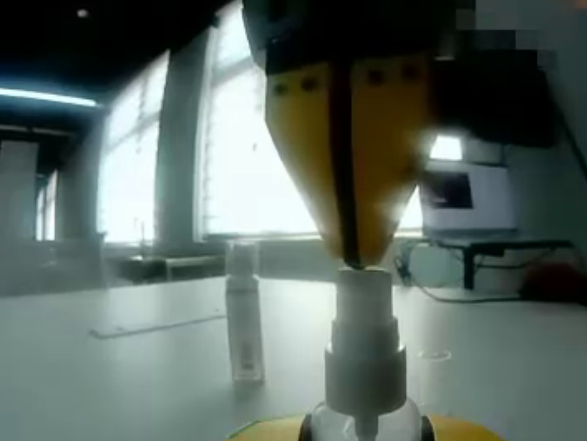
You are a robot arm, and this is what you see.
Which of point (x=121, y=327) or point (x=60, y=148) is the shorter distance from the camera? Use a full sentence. Between point (x=121, y=327) and point (x=60, y=148), the lens is nearest to point (x=121, y=327).
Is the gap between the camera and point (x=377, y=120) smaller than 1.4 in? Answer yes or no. no
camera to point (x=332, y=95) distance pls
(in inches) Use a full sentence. The distance between the lens and point (x=332, y=95) is 3.3 in.
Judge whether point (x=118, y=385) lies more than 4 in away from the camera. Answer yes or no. yes
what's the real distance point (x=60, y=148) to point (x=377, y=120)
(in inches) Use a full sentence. The distance of point (x=60, y=148) from point (x=377, y=120) is about 221.5 in.
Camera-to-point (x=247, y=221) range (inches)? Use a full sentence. The camera is separated from point (x=247, y=221) by 82.6 in.
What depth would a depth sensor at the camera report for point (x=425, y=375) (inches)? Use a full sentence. The camera is separated from point (x=425, y=375) by 10.6 in.
